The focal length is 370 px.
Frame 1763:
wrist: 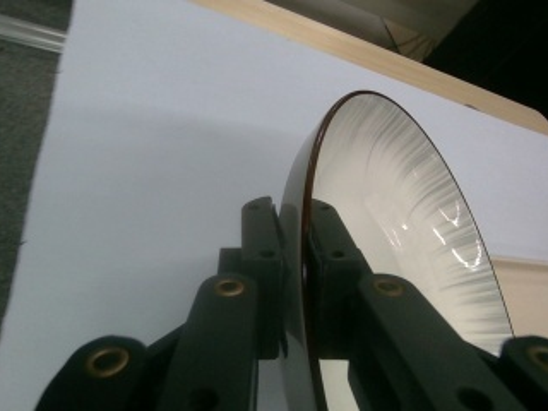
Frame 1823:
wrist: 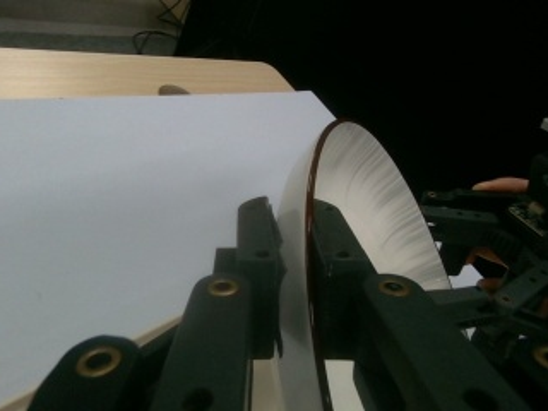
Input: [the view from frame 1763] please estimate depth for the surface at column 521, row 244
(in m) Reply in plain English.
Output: Along the camera's viewing axis, the surface at column 521, row 244 is 0.413 meters out.
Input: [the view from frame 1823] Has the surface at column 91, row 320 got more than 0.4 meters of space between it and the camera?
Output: no
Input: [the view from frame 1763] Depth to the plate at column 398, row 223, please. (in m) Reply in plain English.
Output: Seen from the camera, the plate at column 398, row 223 lies at a depth of 0.192 meters.
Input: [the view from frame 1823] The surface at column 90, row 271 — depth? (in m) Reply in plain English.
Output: From the lens, the surface at column 90, row 271 is about 0.252 meters away.
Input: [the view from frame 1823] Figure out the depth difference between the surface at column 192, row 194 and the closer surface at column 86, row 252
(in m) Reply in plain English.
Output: The surface at column 192, row 194 is farther from the camera than the surface at column 86, row 252 by 0.088 meters.
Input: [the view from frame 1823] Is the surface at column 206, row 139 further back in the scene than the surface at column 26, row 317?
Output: yes
